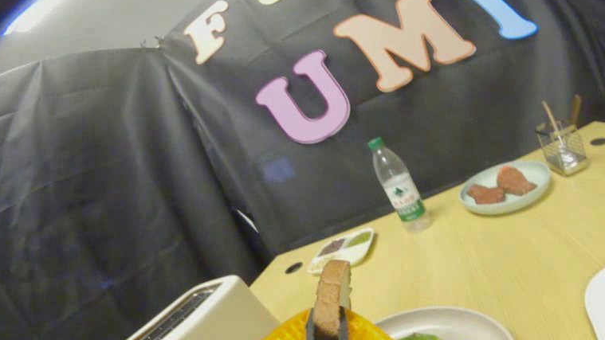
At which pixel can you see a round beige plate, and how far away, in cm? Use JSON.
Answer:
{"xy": [460, 323], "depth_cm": 19.1}

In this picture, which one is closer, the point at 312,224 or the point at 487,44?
the point at 487,44

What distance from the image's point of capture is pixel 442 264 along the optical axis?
1.153ft

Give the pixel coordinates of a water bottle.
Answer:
(398,188)

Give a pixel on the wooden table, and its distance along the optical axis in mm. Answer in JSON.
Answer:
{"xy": [532, 255], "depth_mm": 238}

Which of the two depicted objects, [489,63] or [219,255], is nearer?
[489,63]

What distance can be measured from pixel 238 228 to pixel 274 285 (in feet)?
1.427

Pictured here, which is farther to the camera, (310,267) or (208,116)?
(208,116)

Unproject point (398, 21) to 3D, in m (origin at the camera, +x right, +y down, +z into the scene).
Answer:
(0.292, -0.599, 0.706)

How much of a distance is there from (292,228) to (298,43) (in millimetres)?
828

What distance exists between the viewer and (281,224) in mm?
1020

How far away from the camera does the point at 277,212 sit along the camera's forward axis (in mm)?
1035

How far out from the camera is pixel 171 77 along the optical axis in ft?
3.863

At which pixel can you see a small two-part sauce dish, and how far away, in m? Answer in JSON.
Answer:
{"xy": [342, 248], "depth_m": 0.582}

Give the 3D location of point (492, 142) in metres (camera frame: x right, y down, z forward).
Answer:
(0.589, -0.126, 0.670)

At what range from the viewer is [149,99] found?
100.8 cm

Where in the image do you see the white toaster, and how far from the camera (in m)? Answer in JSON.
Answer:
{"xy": [195, 337], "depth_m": 0.182}

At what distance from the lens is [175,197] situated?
87.7cm

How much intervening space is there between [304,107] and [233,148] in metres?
0.353

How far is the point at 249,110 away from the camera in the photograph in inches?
40.34

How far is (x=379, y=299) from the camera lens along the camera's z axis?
34.3 centimetres

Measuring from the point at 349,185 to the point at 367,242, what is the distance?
374mm
